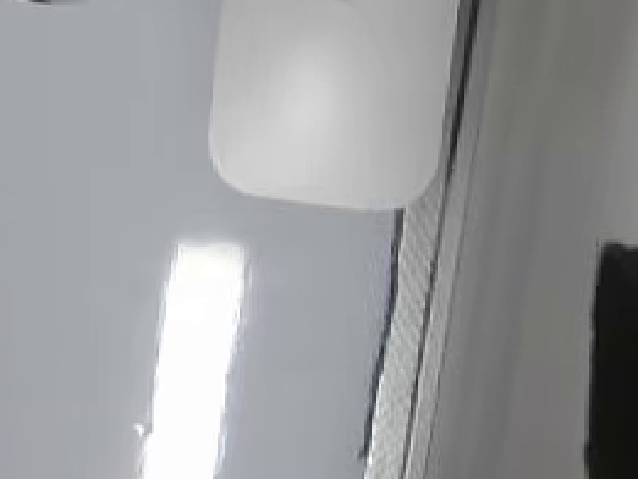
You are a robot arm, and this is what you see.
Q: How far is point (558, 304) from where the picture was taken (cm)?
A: 35.6 cm
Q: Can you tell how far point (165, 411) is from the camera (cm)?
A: 35.7 cm
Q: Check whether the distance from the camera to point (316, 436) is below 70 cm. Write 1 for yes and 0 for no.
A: 1
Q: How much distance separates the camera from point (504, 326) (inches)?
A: 14.1 in
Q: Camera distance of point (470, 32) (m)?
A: 0.341 m
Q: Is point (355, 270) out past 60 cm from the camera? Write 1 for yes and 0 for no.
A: 0
